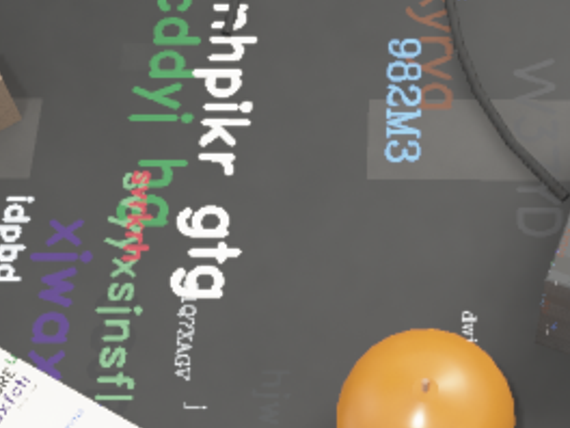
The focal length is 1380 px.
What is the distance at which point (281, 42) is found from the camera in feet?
2.38

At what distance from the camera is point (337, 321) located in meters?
0.65

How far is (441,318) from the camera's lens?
645 mm

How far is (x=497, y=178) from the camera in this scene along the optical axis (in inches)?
26.62

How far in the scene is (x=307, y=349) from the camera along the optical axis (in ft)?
2.11

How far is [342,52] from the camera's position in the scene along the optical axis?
2.358ft

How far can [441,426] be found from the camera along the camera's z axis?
1.806ft
